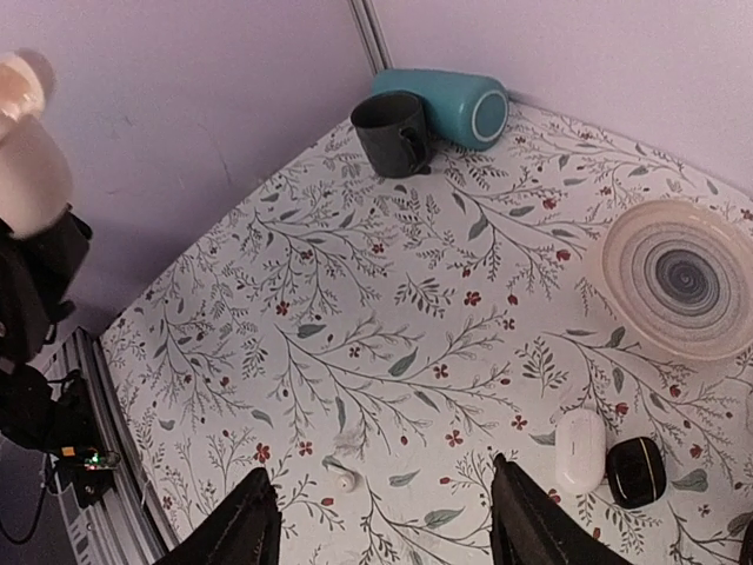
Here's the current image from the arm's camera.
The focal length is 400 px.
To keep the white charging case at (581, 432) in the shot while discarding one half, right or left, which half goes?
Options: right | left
left
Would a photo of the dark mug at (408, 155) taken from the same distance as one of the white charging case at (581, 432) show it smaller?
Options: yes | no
no
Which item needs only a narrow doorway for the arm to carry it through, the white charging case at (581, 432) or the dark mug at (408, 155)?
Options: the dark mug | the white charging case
the white charging case
